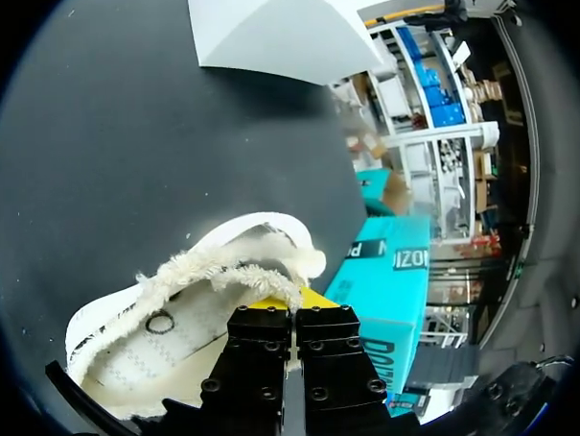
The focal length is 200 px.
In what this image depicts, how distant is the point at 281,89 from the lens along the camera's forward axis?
10.34 inches

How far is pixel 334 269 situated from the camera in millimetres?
344

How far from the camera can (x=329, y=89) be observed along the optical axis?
0.384 meters

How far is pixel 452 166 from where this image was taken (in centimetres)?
147.1

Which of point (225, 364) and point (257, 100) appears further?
point (257, 100)

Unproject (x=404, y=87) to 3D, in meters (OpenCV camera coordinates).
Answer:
(1.066, -1.224, 1.394)

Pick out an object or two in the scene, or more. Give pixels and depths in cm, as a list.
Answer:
- shoe (181, 325): 12.7 cm

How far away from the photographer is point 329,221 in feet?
1.111

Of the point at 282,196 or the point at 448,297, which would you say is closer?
the point at 282,196

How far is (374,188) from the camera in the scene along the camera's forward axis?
1476 millimetres

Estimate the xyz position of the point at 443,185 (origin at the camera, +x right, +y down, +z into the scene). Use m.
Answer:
(1.578, -0.327, 1.634)

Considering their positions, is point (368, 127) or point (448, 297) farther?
point (448, 297)

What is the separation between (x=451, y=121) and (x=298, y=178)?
1.945 m

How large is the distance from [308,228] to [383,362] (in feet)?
0.939

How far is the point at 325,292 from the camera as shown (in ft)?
1.047

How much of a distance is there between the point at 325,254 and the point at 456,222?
228.3 cm

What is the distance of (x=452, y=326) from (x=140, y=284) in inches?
177.42

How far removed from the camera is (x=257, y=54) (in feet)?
0.587
